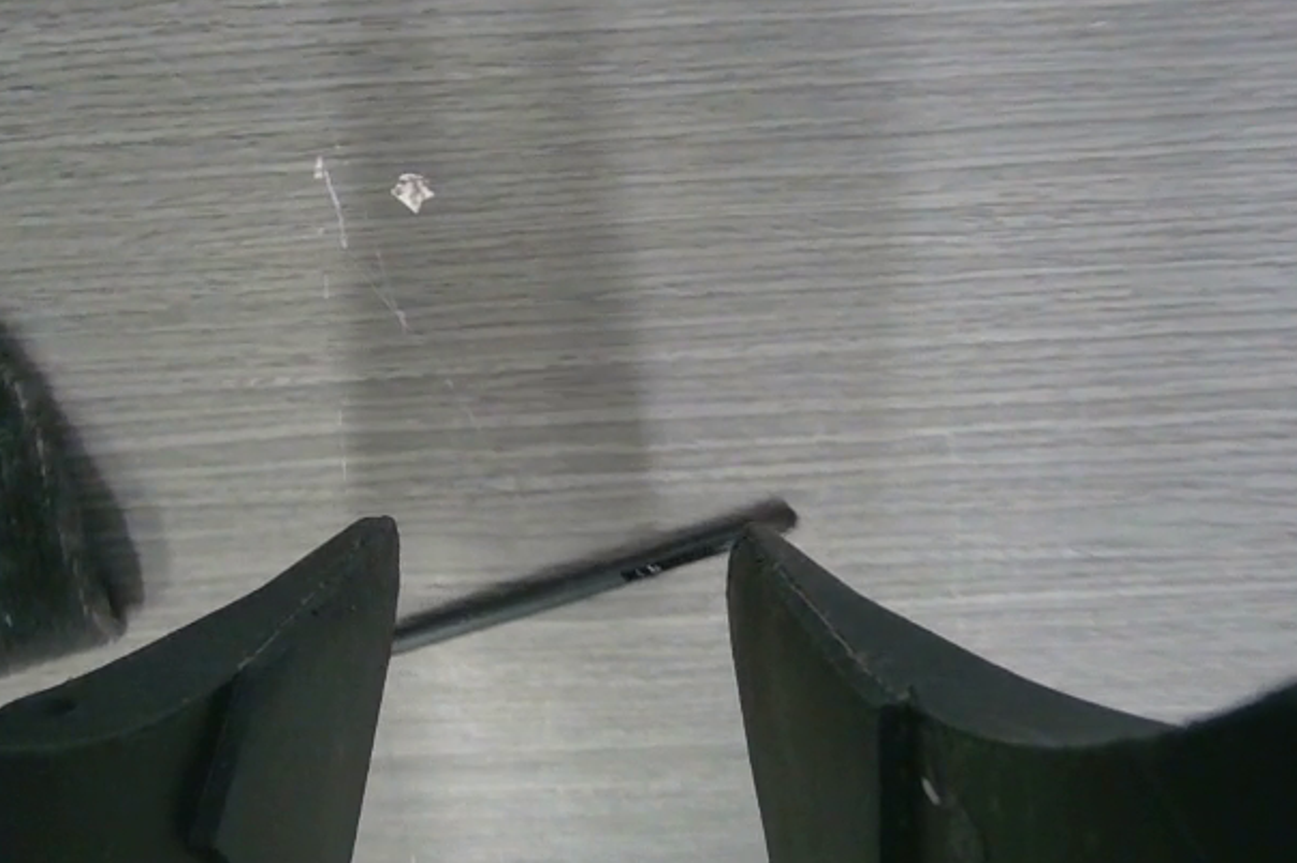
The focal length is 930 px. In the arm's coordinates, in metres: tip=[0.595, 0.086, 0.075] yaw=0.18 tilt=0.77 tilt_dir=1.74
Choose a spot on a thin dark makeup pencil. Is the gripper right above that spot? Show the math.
Thin dark makeup pencil: pixel (501, 604)
Spot straight below the gripper: (557, 486)
Gap right in the image ≈ -0.013 m
Gap up in the image ≈ -0.026 m
Image right, in the arm's axes = (cos(yaw), sin(yaw)) = (cos(0.18), sin(0.18)) = (0.984, 0.179)
Image up, in the arm's axes = (-sin(yaw), cos(yaw)) = (-0.179, 0.984)
Move = gap right * image right + gap up * image up = -0.013 * (0.984, 0.179) + (-0.026) * (-0.179, 0.984) = (-0.008, -0.028) m
Target = tip + move = (0.595, 0.086) + (-0.008, -0.028) = (0.587, 0.058) m
Length of the move = sqrt((-0.008)^2 + (-0.028)^2) = 0.029 m
Lined up (within 0.02 m)? 0.029 >= 0.02, so no
